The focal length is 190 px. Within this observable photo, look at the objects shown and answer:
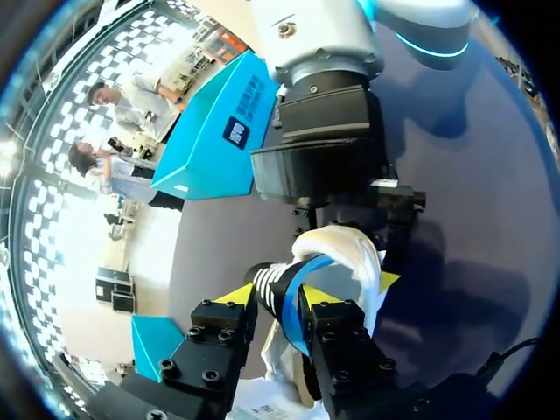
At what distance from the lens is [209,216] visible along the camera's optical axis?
1.446 feet

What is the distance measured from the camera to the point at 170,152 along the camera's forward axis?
0.480 metres

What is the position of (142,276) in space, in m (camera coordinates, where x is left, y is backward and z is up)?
(3.429, -3.536, -1.574)

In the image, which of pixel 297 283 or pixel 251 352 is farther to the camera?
pixel 251 352

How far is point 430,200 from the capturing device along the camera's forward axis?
16.5 centimetres

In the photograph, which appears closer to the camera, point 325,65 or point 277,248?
point 325,65

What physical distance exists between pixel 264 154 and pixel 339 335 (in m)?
0.093

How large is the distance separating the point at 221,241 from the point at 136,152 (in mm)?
8321

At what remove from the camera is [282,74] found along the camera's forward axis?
0.109 meters

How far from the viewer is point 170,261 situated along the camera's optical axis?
2.545 metres

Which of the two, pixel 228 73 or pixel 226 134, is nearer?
pixel 226 134

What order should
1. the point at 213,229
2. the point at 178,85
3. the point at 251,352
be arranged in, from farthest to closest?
the point at 178,85, the point at 213,229, the point at 251,352

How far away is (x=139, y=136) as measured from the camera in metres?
5.556

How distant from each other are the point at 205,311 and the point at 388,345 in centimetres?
20.7

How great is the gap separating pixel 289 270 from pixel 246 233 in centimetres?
24.1

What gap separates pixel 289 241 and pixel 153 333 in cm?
45.2

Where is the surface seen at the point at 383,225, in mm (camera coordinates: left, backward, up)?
(-128, -199, -13)

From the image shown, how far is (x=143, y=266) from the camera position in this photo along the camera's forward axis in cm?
356.2

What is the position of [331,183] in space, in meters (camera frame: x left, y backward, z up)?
(-0.023, -0.078, 0.014)

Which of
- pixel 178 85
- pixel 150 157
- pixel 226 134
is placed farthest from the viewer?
pixel 150 157

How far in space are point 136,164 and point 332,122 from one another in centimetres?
146.6

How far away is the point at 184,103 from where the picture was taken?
111.8cm

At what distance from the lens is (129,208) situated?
516.0 centimetres
